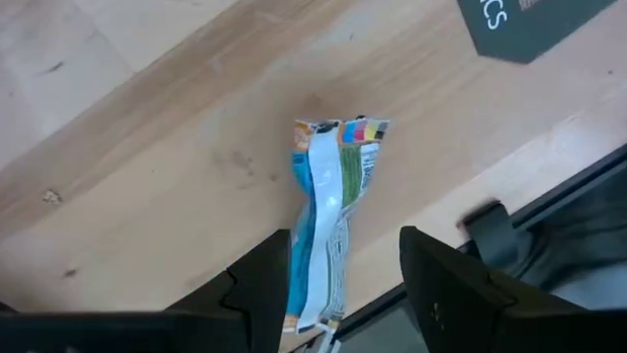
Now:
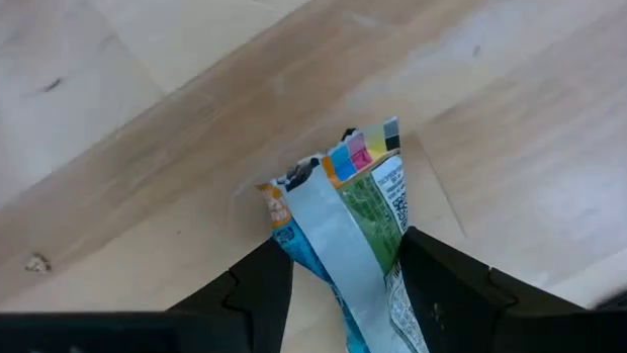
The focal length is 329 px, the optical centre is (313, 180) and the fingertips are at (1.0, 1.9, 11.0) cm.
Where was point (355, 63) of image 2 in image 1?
[270, 46]
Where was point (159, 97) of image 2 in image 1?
[131, 74]
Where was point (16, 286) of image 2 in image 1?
[36, 214]
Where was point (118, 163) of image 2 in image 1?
[107, 120]
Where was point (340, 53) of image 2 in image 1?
[258, 39]
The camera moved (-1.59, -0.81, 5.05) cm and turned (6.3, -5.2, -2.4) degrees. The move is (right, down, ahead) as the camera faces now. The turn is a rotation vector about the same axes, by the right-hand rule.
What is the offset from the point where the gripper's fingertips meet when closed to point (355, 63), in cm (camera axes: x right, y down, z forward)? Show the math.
In image 1: (270, 46)
Lens distortion: small
With the camera's turn undone = (270, 46) rotated by (-6.3, 5.2, 2.4) degrees = (306, 86)
Parallax in x = 306 - 355 = -49 px
Pixels from centre = 306 - 313 = -7 px
Depth = (focal length * move right - pixels from centre * move ahead) / parallax = (329 * (-1.59) - (-7) * 5.05) / (-49) = (-523.11 - (-35.35)) / (-49) = -487.76 / (-49) = 10.0 cm
Right of the camera = (x - centre x) * depth / focal length = (355 - 313) * 10.0 / 329 = 1.3 cm
Down from the camera = (y - centre y) * depth / focal length = (63 - 180) * 10.0 / 329 = -3.6 cm
From the fingertips = (right, down, depth) - fingertips = (1.3, -3.6, 10.0) - (1.0, 1.9, 11.0) = (0.3, -5.5, -1.0) cm
Is that point where the fingertips would close? no
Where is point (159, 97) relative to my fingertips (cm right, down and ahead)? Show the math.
In image 1: (131, 74)
Lens distortion: small, but the parallax is too slight for a reliable depth
Depth: about 9.2 cm
Right of the camera = (x - centre x) * depth / focal length = (159 - 313) * 9.2 / 329 = -4.3 cm
Down from the camera = (y - centre y) * depth / focal length = (97 - 180) * 9.2 / 329 = -2.3 cm
From the fingertips = (right, down, depth) - fingertips = (-4.3, -2.3, 9.2) - (1.0, 1.9, 11.0) = (-5.3, -4.2, -1.8) cm
Is that point where the fingertips would close? no
